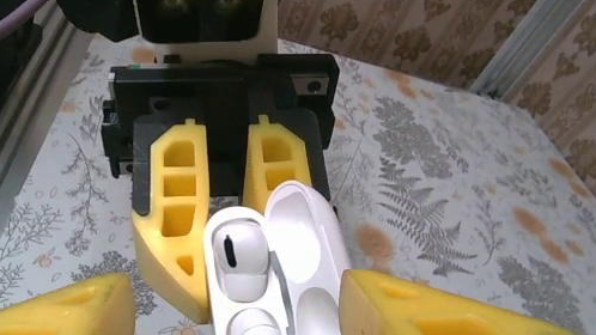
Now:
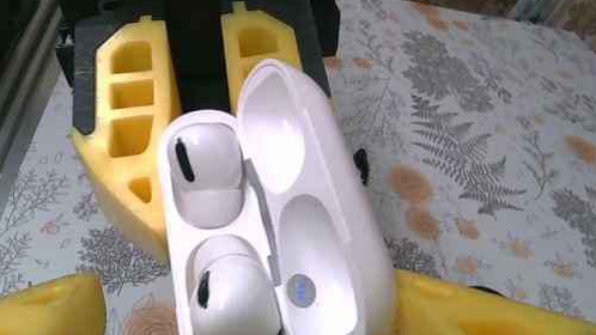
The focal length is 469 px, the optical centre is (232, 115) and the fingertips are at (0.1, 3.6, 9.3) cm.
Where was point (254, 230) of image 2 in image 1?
[276, 306]
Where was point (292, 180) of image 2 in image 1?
[309, 275]
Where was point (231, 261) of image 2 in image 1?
[262, 331]
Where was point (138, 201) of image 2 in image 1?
[183, 273]
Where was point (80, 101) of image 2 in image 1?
[139, 187]
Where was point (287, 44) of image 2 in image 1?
[299, 153]
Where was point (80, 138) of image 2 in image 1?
[138, 218]
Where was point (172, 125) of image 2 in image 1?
[215, 217]
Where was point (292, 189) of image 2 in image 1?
[309, 282]
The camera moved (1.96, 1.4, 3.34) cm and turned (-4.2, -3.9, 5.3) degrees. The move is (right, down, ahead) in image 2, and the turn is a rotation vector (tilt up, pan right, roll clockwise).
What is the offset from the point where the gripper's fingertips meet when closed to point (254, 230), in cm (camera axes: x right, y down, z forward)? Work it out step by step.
Match in image 1: (276, 306)
Lens distortion: small
With the camera's turn undone = (276, 306) rotated by (4.2, 3.9, -5.3) degrees = (323, 262)
Shift in x = 323 - 254 = 69 px
Pixels from centre = 323 - 232 = 91 px
Depth = (focal length × move right - pixels from centre × move ahead) / shift = (469 × 1.96 - 91 × 3.34) / 69 = (919.24 - 303.94) / 69 = 615.3 / 69 = 8.9 cm
Right of the camera = (x - centre x) × depth / focal length = (254 - 232) × 8.9 / 469 = 0.4 cm
Down from the camera = (y - centre y) × depth / focal length = (230 - 115) × 8.9 / 469 = 2.2 cm
Offset = (right, down, depth) - fingertips = (0.4, 2.2, 8.9) - (0.1, 3.6, 9.3) = (0.3, -1.4, -0.4) cm
Between the fingers? maybe
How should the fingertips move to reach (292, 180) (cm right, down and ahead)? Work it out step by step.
Match in image 1: (309, 275)
Lens distortion: small
With the camera's turn undone = (309, 275) rotated by (4.2, 3.9, -5.3) degrees = (353, 230)
Shift in x = 353 - 292 = 61 px
Pixels from centre = 353 - 232 = 121 px
Depth = (focal length × move right - pixels from centre × move ahead) / shift = (469 × 1.96 - 121 × 3.34) / 61 = (919.24 - 404.14) / 61 = 515.1 / 61 = 8.4 cm
Right of the camera = (x - centre x) × depth / focal length = (292 - 232) × 8.4 / 469 = 1.1 cm
Down from the camera = (y - centre y) × depth / focal length = (180 - 115) × 8.4 / 469 = 1.2 cm
Offset = (right, down, depth) - fingertips = (1.1, 1.2, 8.4) - (0.1, 3.6, 9.3) = (1.0, -2.4, -0.9) cm
Between the fingers? no
